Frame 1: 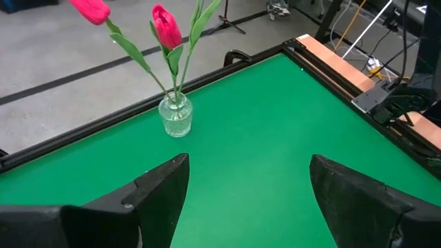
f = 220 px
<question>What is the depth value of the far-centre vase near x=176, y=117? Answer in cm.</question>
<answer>46.6 centimetres</answer>
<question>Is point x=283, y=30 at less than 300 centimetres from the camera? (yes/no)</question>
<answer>yes</answer>
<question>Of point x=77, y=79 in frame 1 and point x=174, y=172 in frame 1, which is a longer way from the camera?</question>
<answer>point x=77, y=79 in frame 1</answer>
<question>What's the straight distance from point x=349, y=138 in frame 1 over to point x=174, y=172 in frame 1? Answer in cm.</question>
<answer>60.9 centimetres</answer>
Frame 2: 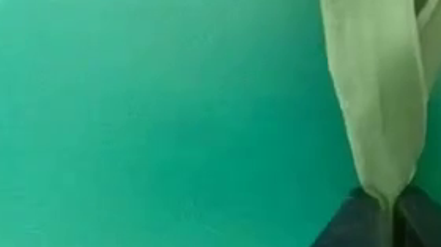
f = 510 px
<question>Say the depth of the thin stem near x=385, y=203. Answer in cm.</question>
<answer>9.4 centimetres</answer>
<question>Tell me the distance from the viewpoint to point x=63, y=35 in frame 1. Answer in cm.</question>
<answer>198.0 centimetres</answer>
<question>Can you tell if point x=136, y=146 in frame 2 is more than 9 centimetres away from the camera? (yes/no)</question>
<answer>yes</answer>
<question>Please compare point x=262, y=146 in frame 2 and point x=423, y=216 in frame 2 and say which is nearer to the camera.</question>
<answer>point x=423, y=216 in frame 2</answer>
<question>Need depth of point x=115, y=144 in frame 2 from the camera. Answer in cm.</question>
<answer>12.7 centimetres</answer>
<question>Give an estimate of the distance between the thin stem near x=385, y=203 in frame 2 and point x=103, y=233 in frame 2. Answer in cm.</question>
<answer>7.2 centimetres</answer>
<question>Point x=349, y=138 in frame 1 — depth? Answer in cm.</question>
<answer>58.5 centimetres</answer>
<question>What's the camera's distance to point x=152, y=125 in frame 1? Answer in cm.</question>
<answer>53.9 centimetres</answer>
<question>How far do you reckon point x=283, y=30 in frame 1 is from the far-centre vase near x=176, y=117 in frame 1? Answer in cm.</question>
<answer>228.1 centimetres</answer>
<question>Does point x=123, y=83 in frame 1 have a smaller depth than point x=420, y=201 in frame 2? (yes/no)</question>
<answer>no</answer>
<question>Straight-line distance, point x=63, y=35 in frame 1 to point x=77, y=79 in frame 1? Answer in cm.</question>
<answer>61.6 centimetres</answer>
